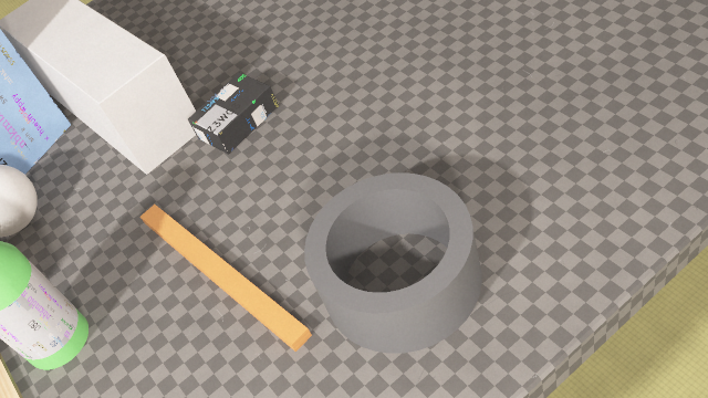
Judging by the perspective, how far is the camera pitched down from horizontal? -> 49°.
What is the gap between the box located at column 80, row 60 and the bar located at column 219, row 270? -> 4.4 centimeters.
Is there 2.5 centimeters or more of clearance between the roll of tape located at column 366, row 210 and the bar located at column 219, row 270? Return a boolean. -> False
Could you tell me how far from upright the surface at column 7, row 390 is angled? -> 89°.
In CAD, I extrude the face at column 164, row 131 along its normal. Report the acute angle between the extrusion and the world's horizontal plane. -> 0°.
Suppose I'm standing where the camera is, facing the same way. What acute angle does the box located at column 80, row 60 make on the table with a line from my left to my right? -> 46°.
